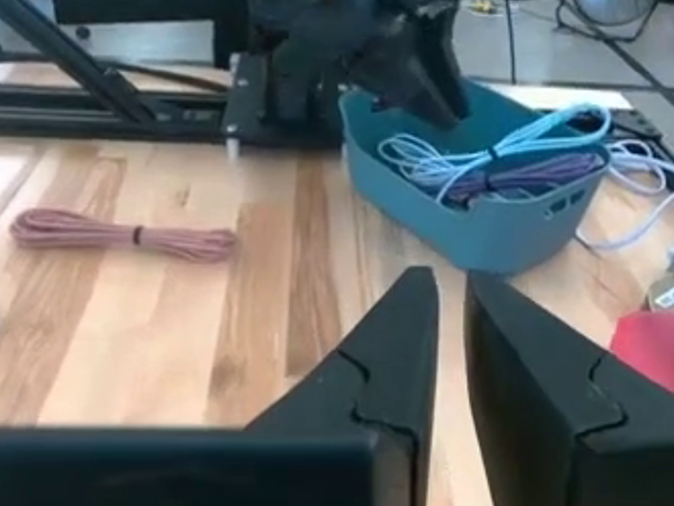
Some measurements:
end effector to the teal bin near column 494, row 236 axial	331 mm
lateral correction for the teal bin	Right
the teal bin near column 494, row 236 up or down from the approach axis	Down
